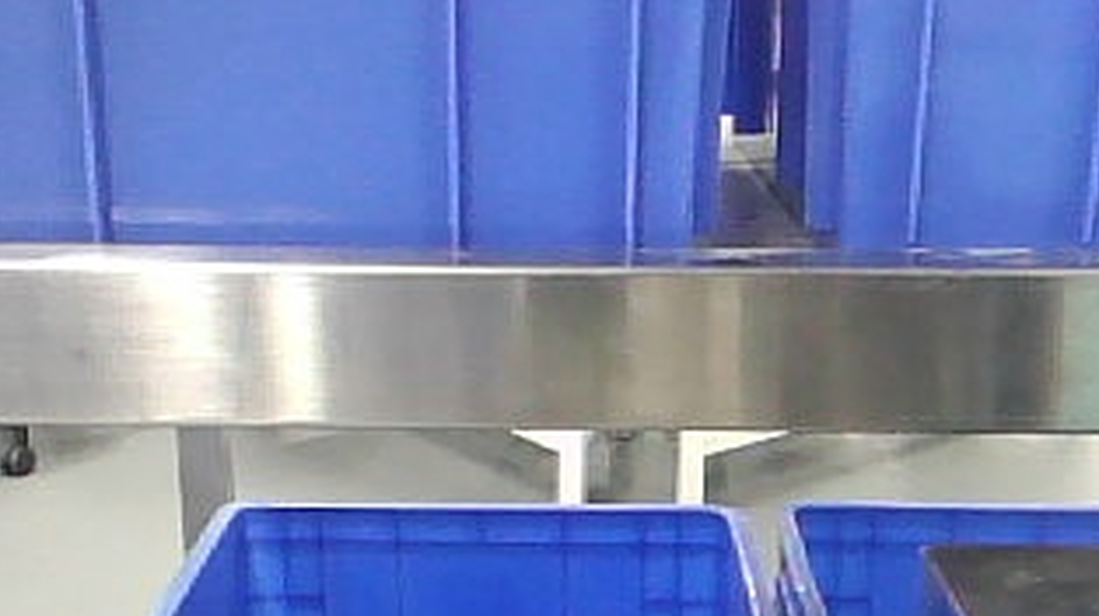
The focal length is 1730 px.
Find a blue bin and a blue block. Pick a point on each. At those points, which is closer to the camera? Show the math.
Blue bin: pixel (306, 29), depth ~ 62.4 cm
Blue block: pixel (299, 593), depth ~ 137.8 cm
Compare the depths: 62.4 < 137.8
Closer: blue bin
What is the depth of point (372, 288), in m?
0.597
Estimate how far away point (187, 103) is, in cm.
63.6
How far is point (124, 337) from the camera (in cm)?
60.5
